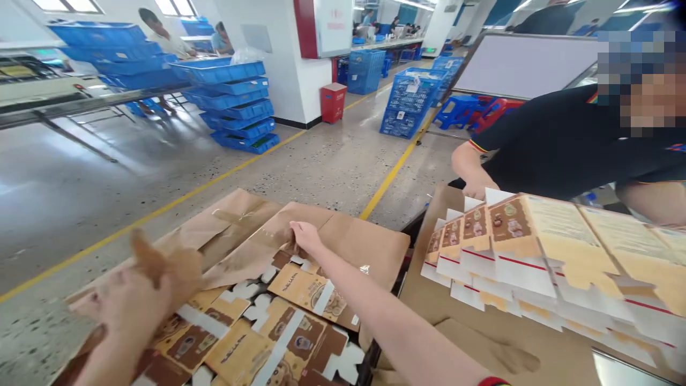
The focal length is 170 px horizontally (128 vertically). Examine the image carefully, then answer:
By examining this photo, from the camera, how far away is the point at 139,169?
1.75 meters

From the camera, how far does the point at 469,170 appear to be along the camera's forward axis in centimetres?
58.5

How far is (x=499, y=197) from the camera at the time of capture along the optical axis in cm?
32.4

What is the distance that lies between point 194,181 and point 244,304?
1773 mm

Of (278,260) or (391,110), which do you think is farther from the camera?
(391,110)

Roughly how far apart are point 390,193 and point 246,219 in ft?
4.06

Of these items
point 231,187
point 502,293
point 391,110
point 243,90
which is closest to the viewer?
point 502,293

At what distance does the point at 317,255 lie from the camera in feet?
1.06

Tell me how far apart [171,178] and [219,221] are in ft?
5.21

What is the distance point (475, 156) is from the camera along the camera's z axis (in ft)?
2.01

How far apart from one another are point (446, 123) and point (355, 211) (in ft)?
8.06

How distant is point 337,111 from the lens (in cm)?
223.8

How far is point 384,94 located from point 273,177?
3972 mm

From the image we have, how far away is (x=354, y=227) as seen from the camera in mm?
457

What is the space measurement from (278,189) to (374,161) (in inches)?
43.24

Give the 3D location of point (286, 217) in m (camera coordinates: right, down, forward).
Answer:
(-0.149, 0.086, 0.470)

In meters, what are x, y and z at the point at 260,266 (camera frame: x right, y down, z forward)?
(-0.184, 0.223, 0.387)

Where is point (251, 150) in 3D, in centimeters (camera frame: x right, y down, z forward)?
(-94.0, -62.0, 178.3)

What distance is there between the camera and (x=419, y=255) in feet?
1.51

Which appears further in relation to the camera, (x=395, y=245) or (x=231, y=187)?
(x=231, y=187)

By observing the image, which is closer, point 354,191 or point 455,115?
point 354,191

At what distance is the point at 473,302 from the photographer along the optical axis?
0.38 m

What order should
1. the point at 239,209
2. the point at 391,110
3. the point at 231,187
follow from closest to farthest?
the point at 239,209 < the point at 231,187 < the point at 391,110
